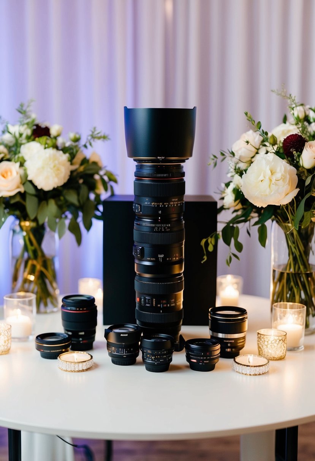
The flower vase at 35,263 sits 6 ft from the camera.
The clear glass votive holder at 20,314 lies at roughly 6 ft from the camera.
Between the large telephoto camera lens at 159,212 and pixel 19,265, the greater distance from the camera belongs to pixel 19,265.
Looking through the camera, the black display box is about 6 ft away.
